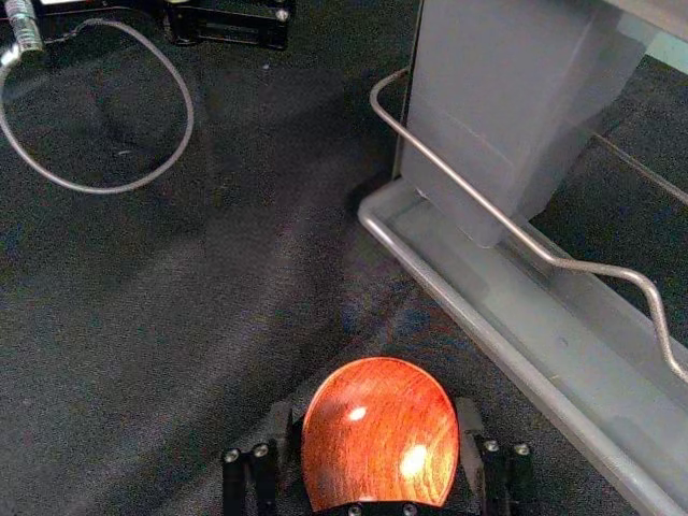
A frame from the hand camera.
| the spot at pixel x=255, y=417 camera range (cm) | 19.3 |
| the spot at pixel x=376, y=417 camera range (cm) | 15.4 |
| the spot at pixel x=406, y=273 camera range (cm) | 22.6 |
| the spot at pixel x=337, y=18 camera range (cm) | 34.5 |
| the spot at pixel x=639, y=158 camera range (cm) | 27.4 |
